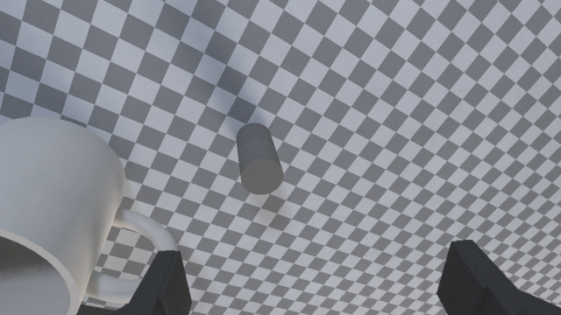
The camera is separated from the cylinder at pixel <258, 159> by 14.9 centimeters.
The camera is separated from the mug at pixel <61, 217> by 12.3 centimeters.
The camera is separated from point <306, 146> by 19.7 centimeters.
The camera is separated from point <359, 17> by 16.5 centimeters.
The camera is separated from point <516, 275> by 30.5 centimeters.
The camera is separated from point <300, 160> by 20.1 centimeters.
